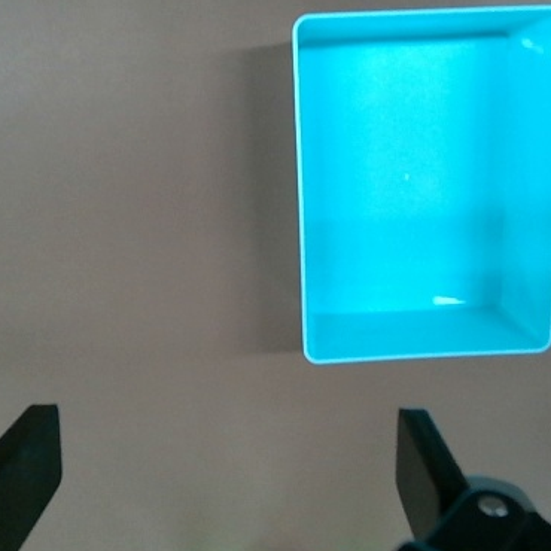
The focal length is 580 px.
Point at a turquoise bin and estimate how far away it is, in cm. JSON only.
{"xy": [432, 110], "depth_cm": 60.5}
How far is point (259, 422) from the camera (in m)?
0.673
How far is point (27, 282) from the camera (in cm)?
63.7
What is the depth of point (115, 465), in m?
0.682
